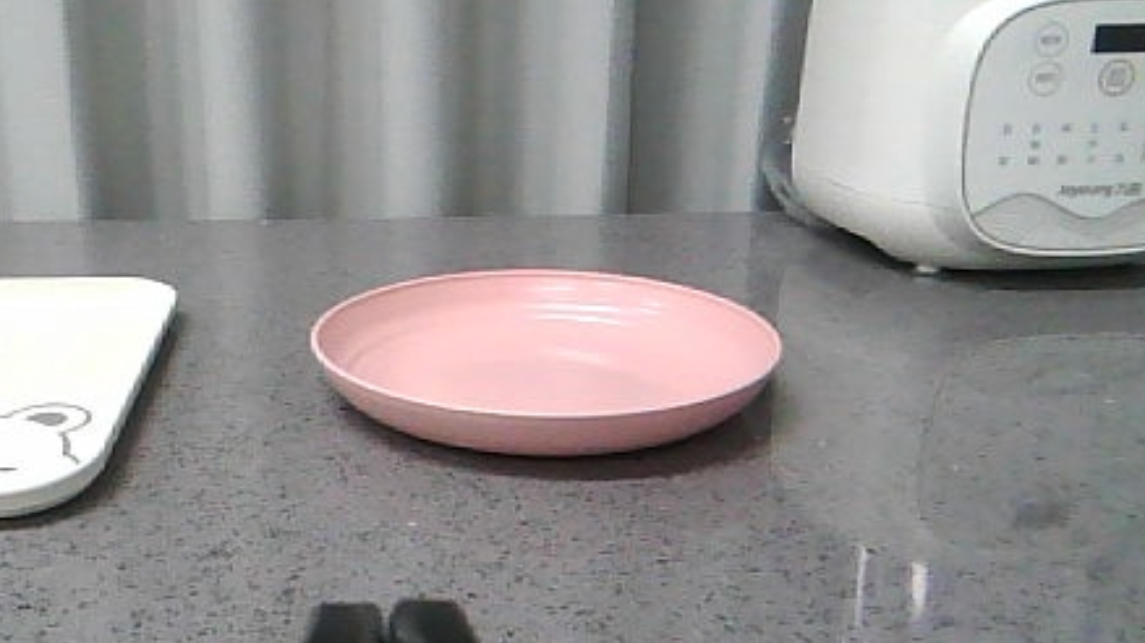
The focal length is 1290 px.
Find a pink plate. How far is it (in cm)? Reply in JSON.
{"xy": [521, 362], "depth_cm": 58.8}
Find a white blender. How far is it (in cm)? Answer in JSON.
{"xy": [1012, 100], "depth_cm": 65.7}
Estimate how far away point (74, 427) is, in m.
0.524
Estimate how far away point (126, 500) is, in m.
0.468
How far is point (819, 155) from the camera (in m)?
0.780
